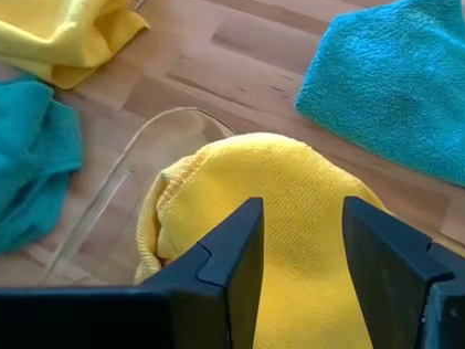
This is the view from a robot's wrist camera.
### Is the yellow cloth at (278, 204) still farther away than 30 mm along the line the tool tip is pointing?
yes

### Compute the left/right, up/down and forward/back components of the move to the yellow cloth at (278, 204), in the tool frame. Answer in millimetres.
8 mm to the left; 29 mm down; 58 mm forward

